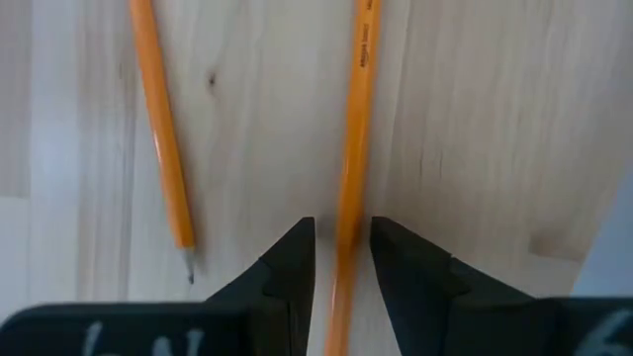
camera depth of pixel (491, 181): 9.7 centimetres
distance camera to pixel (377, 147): 10.1 centimetres
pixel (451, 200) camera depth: 10.0 centimetres
